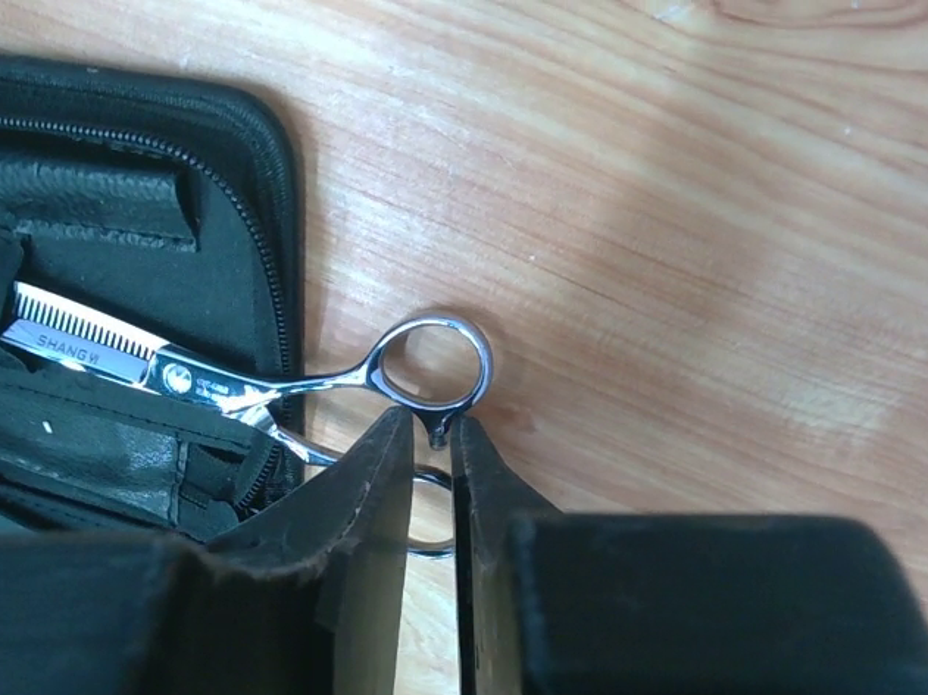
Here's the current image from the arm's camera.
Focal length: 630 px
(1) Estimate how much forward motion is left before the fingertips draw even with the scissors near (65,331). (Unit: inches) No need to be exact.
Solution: Approximately 1 in
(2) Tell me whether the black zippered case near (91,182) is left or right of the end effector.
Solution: Left
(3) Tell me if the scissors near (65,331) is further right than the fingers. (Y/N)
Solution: N
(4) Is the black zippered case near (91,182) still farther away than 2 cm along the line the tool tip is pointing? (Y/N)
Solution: Y
